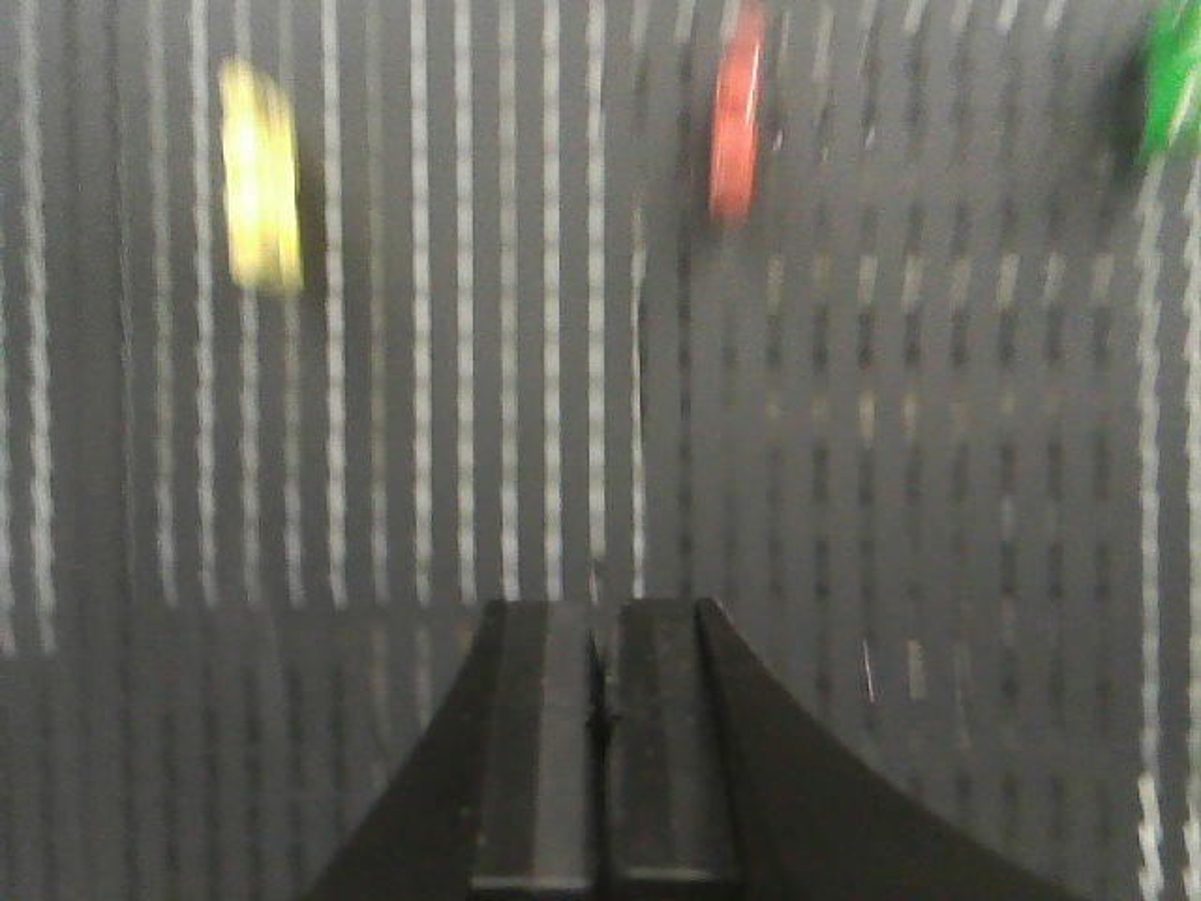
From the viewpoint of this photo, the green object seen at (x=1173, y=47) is 0.314 metres away.
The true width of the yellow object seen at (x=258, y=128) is 0.024 metres.
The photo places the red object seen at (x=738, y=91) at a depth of 0.312 metres.
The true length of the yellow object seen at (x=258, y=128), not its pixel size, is 0.079 metres.
